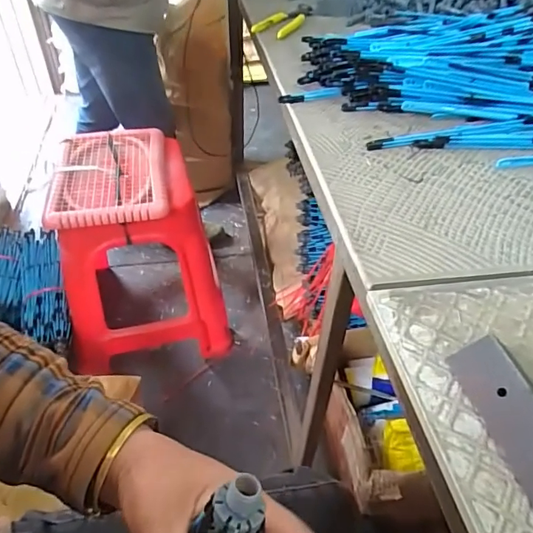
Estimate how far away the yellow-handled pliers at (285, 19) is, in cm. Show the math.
Opposite edges: (252, 35), (311, 7)
Physical size across the view ~ 11.8 cm
Apparent size = sqrt((311 - 252)**2 + (35 - 7)**2) = 65 px
Focal length ~ 460 px
Depth = focal length * physical size / apparent size = 460 * 11.8 / 65 = 83.5 cm
